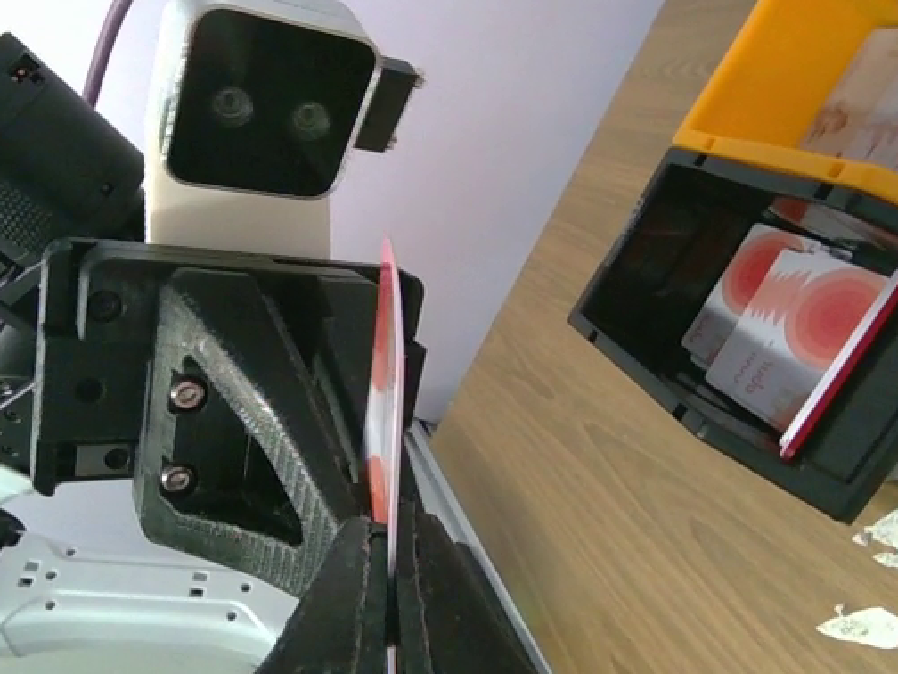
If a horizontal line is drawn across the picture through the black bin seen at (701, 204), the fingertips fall below it.
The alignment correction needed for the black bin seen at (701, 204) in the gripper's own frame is 18.5 centimeters right and 5.2 centimeters down.
